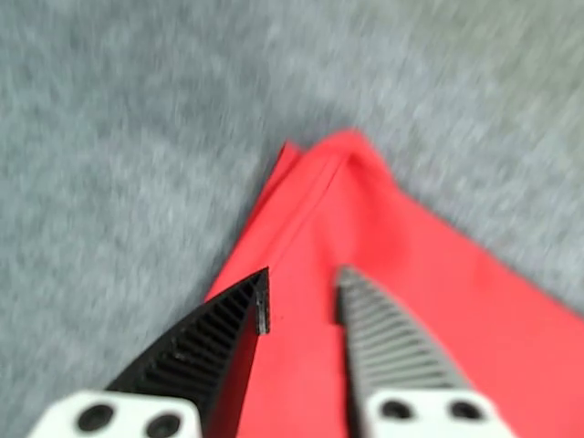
- Camera-to-spot at 281,314 range? Tell me briefly.
- Approximately 161 mm.
- Determine whether the spot at 432,189 is located at a distance greater than 240 mm from the camera.
- No.
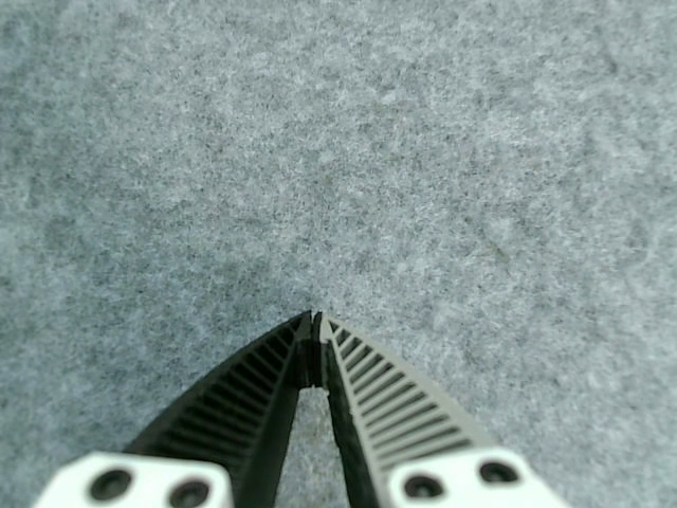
- Camera-to-spot at 491,235 range? Tell me briefly.
- Approximately 148 mm.
- Determine whether the spot at 455,446 is located at a distance greater than 30 mm from the camera.
- Yes.
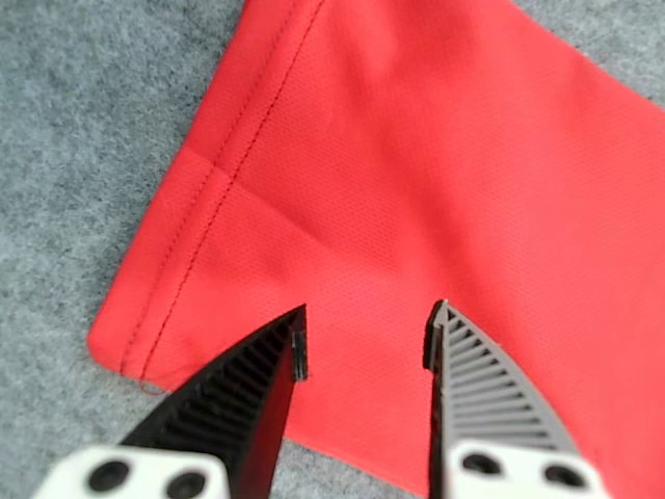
- Camera-to-spot at 514,284 range? Tell me briefly.
- Approximately 165 mm.
- Determine whether the spot at 441,86 is located at a distance greater than 200 mm from the camera.
- No.
